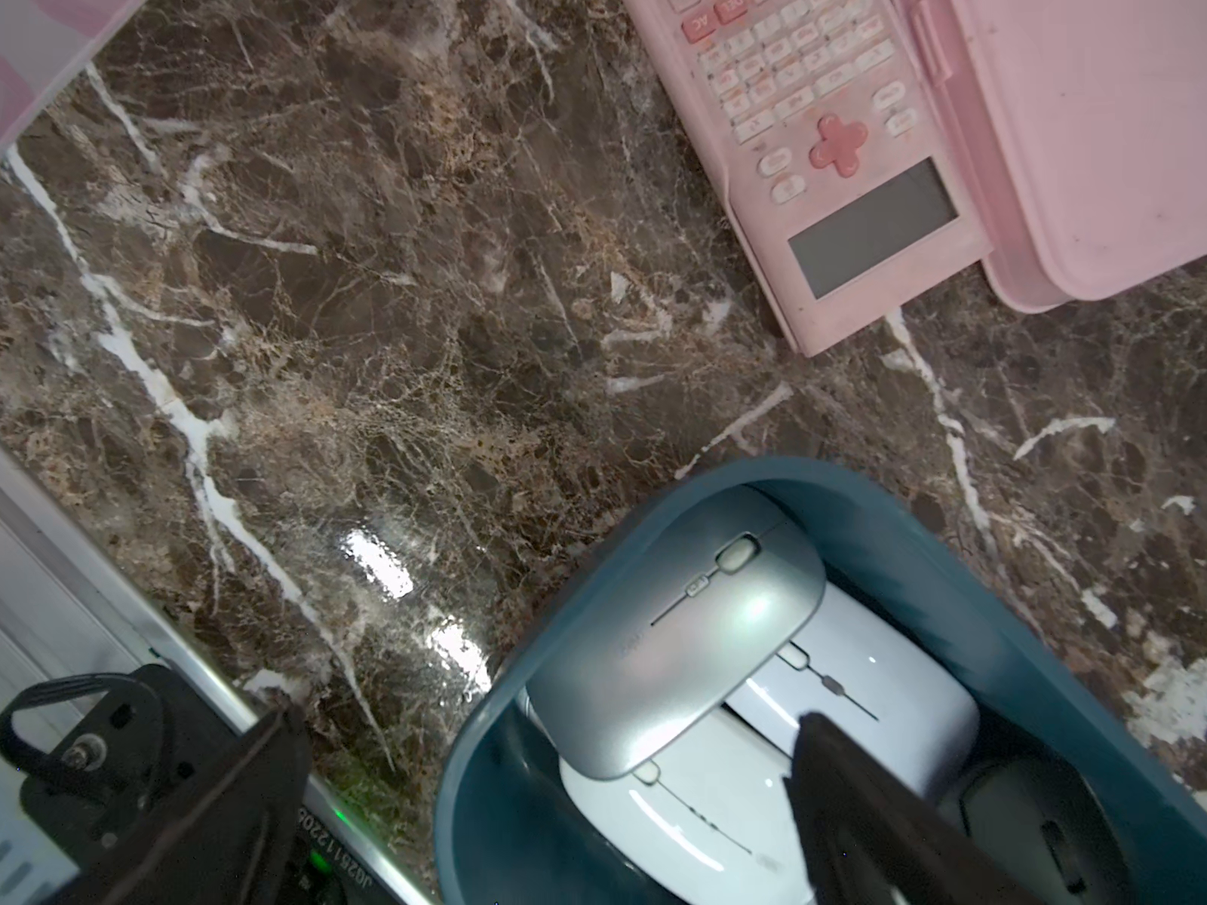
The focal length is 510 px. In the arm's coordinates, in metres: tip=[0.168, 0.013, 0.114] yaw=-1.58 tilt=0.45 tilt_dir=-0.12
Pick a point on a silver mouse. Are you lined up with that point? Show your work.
Silver mouse: at (723, 589)
Going straight down, the gripper lands at: (529, 582)
Gap right in the picture ≈ 0.063 m
Gap up in the picture ≈ 0.007 m
Picture right, in the arm's axes = (cos(yaw), sin(yaw)) = (cos(-1.58), sin(-1.58)) = (-0.009, -1.000)
Picture up, in the arm's axes = (-sin(yaw), cos(yaw)) = (1.000, -0.009)
Move = gap right × picture right + gap up × picture up = 0.063 × (-0.009, -1.000) + 0.007 × (1.000, -0.009) = (0.006, -0.063) m
Target = tip + move = (0.168, 0.013) + (0.006, -0.063) = (0.174, -0.050) m
Length of the move = √(0.006² + (-0.063)²) = 0.063 m
Lined up (within 0.02 m)? 0.063 ≥ 0.02, so no
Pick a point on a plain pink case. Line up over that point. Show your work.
Plain pink case: at (1110, 118)
Going straight down, the gripper lands at: (529, 582)
Gap right in the picture ≈ 0.192 m
Gap up in the picture ≈ 0.153 m
Picture right, in the arm's axes = (cos(yaw), sin(yaw)) = (cos(-1.58), sin(-1.58)) = (-0.009, -1.000)
Picture up, in the arm's axes = (-sin(yaw), cos(yaw)) = (1.000, -0.009)
Move = gap right × picture right + gap up × picture up = 0.192 × (-0.009, -1.000) + 0.153 × (1.000, -0.009) = (0.151, -0.193) m
Target = tip + move = (0.168, 0.013) + (0.151, -0.193) = (0.319, -0.180) m
Length of the move = √(0.151² + (-0.193)²) = 0.245 m
Lined up to begin with (within 0.02 m)? 0.245 ≥ 0.02, so no
